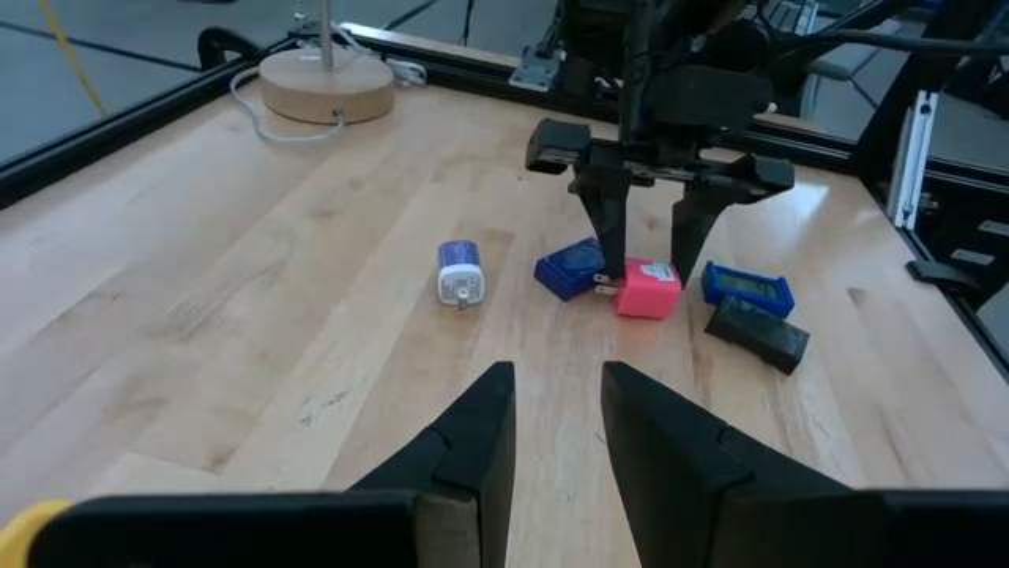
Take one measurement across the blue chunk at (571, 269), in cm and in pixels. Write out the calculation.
Actual span: about 3.6 cm
Endpoints: (561, 249), (582, 292)
Apparent span = sqrt((582 - 561)^2 + (292 - 249)^2) = 48 px
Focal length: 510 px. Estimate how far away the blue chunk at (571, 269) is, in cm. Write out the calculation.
Depth = focal length * actual span / apparent span = 510 * 3.6 / 48 = 38.2 cm
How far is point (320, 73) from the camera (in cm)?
53.8
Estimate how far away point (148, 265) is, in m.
0.333
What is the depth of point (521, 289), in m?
0.368
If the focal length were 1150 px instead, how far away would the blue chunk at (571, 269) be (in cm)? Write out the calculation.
Depth = focal length * actual span / apparent span = 1150 * 3.6 / 48 = 86.2 cm
